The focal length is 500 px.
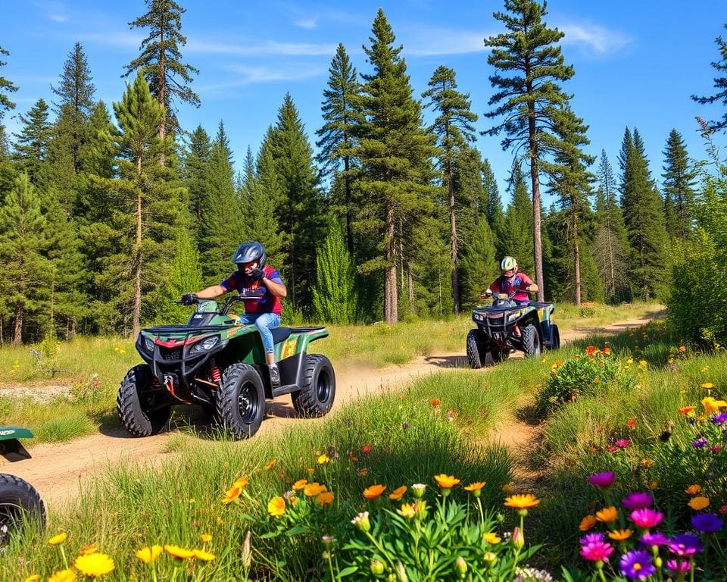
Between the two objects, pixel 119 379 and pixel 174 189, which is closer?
pixel 119 379

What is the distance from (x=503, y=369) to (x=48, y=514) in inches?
246

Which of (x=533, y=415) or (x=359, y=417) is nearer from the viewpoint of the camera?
(x=359, y=417)

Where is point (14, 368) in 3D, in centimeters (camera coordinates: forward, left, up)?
(973, 687, -153)

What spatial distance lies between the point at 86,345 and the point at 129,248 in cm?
1267

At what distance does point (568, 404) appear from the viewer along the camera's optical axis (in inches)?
205

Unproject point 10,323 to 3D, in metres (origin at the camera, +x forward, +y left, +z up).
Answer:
(35.84, 25.57, -2.33)

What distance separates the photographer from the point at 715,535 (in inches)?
76.1

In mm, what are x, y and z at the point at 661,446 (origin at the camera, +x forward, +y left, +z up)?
(2980, -1794, -937)

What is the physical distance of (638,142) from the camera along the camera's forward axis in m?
67.2

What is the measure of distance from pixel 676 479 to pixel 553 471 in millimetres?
1277

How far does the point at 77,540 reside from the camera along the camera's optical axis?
232 cm

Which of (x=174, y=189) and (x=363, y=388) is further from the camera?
(x=174, y=189)

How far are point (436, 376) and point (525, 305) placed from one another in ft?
11.9

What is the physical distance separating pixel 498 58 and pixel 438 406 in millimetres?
26513

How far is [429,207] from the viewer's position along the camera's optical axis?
96.2 feet

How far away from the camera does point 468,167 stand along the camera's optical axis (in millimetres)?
45031

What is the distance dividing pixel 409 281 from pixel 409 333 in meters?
22.9

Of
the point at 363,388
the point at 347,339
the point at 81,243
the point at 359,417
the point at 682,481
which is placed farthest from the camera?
the point at 81,243

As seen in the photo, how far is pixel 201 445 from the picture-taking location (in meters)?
3.86

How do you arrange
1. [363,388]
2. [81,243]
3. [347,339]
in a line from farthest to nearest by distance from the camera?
[81,243] → [347,339] → [363,388]

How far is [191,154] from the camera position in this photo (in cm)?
5394

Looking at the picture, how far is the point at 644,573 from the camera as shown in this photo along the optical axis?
1264 mm
